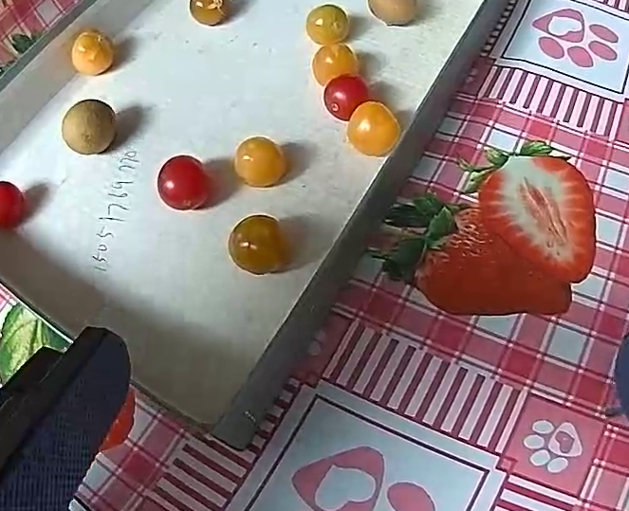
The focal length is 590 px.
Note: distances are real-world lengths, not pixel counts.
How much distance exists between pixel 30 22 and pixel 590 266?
12.87 inches

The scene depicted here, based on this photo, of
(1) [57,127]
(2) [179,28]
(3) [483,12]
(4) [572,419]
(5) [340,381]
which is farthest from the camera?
(2) [179,28]

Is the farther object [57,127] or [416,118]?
[57,127]

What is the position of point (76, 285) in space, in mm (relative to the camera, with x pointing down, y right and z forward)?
(15, -101, 234)

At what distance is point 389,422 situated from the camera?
7.52 inches

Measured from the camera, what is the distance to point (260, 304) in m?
0.22

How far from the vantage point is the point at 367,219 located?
0.684 feet

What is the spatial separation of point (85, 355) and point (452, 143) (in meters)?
0.19

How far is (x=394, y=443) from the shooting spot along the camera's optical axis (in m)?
0.19

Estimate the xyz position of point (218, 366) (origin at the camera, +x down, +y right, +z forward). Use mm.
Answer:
(41, -35, 208)

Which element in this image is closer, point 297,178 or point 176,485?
point 176,485

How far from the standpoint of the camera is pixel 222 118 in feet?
0.88

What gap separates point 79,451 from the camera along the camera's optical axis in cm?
9.0

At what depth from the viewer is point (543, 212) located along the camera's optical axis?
219mm

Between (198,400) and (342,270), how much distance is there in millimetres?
70

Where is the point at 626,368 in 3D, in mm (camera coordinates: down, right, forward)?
(23, 58, 97)

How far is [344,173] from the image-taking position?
24.1 centimetres

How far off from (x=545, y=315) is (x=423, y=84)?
0.12 metres

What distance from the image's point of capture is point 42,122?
0.954 ft

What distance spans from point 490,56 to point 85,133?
199 mm

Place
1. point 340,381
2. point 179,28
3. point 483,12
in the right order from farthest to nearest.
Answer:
point 179,28 > point 483,12 > point 340,381

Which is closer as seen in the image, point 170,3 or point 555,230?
point 555,230
